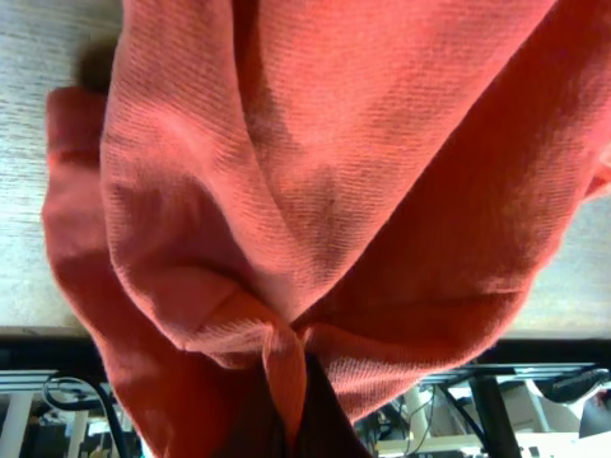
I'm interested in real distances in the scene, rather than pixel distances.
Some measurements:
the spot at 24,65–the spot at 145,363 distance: 3 inches
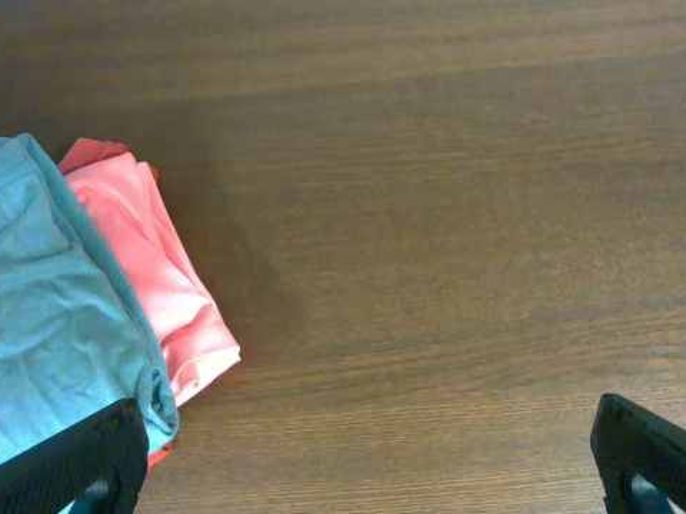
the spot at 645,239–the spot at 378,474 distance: 10 inches
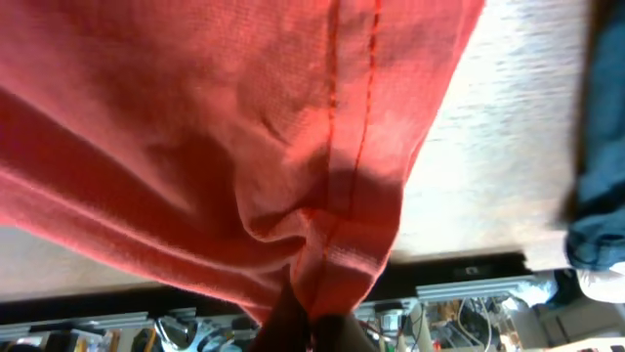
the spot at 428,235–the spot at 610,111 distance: 5 inches
